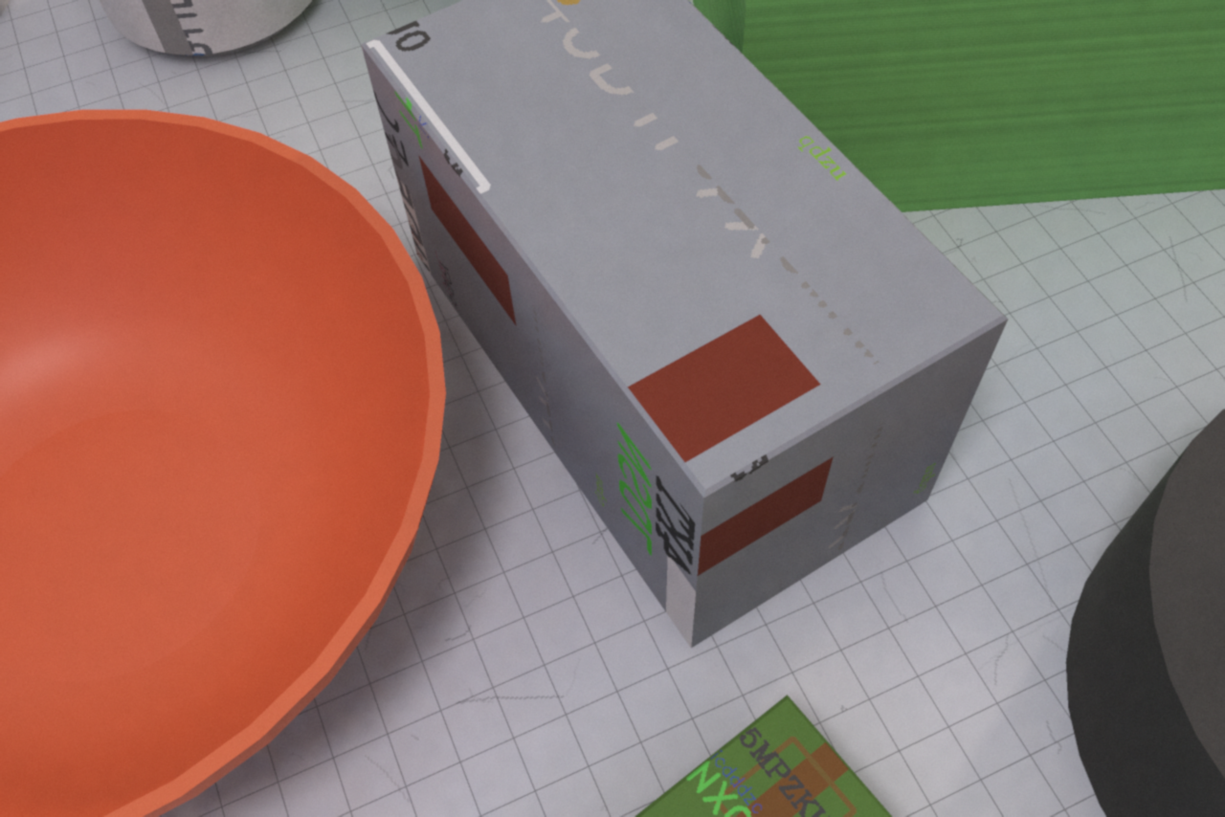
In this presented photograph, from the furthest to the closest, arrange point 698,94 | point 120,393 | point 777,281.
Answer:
point 120,393 > point 698,94 > point 777,281

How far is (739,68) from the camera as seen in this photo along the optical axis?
238mm

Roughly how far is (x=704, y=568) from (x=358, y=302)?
0.100 metres

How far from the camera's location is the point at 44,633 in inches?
9.87

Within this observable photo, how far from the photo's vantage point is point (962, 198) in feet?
1.005

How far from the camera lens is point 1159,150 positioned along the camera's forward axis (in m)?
0.296

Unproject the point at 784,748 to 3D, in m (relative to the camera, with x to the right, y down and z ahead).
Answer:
(0.031, 0.061, 0.211)

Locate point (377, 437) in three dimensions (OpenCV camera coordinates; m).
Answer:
(-0.050, 0.006, 0.253)

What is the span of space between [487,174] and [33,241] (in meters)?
0.122

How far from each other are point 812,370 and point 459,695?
10.4 centimetres

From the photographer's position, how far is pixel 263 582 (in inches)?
10.03

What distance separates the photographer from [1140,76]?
0.898ft

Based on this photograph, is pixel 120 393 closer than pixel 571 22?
No

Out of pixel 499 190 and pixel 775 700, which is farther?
pixel 775 700

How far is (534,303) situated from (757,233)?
4.4 cm

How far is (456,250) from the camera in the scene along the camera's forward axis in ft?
0.855

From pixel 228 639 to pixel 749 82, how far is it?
0.517 ft

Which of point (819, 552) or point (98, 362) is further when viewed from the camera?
point (98, 362)

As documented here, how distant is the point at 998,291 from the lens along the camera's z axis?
0.295m

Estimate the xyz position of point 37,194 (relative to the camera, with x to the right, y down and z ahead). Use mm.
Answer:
(-132, -49, 271)

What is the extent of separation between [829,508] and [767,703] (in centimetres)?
4.5

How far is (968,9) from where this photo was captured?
0.253 metres

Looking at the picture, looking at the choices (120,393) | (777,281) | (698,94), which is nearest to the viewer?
(777,281)
